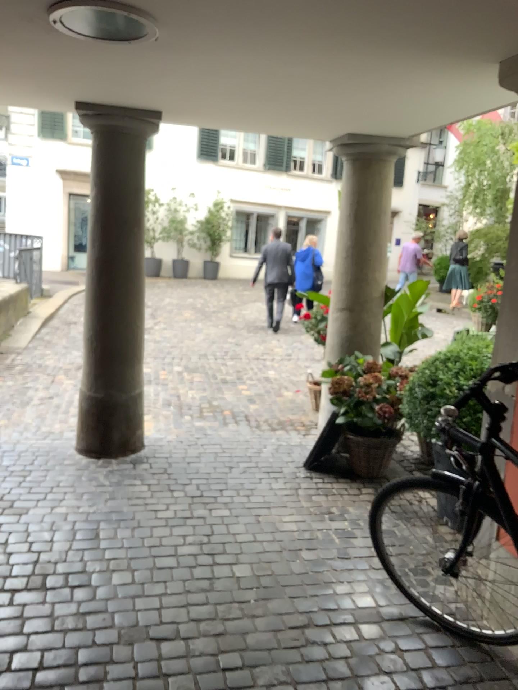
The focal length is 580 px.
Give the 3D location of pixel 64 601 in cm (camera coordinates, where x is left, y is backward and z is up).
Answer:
(75, -222, -102)

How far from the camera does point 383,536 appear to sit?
2785 millimetres

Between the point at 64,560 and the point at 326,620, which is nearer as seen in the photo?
the point at 326,620

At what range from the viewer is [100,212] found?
3.59 meters

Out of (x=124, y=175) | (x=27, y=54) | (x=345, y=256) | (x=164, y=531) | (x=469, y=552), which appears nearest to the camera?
(x=469, y=552)

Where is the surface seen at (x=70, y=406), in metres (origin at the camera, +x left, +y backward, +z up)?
(1.52, -4.66, -0.56)

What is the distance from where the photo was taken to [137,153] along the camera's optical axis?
11.8 feet

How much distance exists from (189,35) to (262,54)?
1.03 feet

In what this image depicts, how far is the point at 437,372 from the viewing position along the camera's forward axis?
2.94m

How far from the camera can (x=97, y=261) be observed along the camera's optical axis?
3623mm

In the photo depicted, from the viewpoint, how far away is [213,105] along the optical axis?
3262mm

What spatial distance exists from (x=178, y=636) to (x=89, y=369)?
204 cm

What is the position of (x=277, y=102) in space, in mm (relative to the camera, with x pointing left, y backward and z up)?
(-105, -3045, 1243)

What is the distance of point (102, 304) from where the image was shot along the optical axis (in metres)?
3.66

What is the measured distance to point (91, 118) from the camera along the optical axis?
347cm

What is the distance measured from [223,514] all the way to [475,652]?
1.35 meters

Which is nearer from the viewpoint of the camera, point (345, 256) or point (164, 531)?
point (164, 531)

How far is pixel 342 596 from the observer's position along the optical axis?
2.39 meters

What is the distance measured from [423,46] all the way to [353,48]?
252mm

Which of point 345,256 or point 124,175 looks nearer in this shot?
point 124,175

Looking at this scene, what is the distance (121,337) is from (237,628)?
6.81 feet

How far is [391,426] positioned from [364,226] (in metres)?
1.35

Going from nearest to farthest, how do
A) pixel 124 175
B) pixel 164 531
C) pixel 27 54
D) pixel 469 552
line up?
1. pixel 469 552
2. pixel 27 54
3. pixel 164 531
4. pixel 124 175
